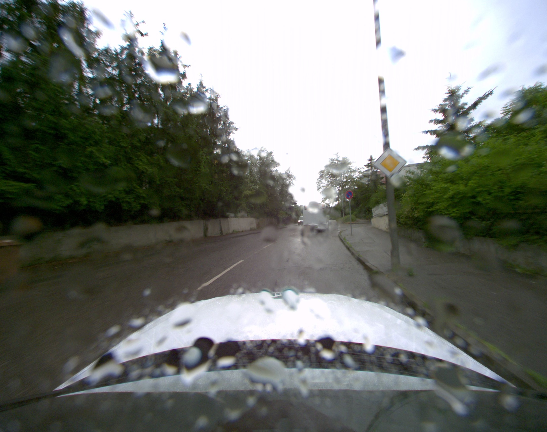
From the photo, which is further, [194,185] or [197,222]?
[197,222]

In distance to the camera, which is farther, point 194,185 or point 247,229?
point 247,229

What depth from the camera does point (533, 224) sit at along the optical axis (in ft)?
14.0

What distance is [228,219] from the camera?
63.8 feet

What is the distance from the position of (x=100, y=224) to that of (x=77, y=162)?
137 inches

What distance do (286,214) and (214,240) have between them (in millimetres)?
29676

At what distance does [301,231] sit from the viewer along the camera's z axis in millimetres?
20153

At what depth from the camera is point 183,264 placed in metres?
6.88

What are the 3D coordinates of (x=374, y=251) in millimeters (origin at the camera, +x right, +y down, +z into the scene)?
(3606, 1345, 7603)

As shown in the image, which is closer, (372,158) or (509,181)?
(372,158)

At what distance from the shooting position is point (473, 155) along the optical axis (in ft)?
22.7

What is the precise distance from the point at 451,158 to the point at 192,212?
14.5 metres

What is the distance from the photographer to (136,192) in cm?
901

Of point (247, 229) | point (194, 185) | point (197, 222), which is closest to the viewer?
point (194, 185)

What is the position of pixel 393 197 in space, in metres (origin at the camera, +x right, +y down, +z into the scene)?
(7.28, -1.07, 12.87)

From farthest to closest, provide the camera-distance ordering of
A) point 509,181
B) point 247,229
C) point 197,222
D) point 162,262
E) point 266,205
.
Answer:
point 266,205 → point 247,229 → point 197,222 → point 162,262 → point 509,181

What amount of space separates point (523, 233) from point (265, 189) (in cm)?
2626

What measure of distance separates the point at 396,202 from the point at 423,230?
4580 millimetres

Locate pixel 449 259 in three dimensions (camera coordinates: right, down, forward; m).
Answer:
(4.87, 1.26, 5.79)

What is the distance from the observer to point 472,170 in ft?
19.9

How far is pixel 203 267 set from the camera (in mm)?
6492

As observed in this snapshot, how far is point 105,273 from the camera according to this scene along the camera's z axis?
5.83 metres

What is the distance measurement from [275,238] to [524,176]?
12.1 meters
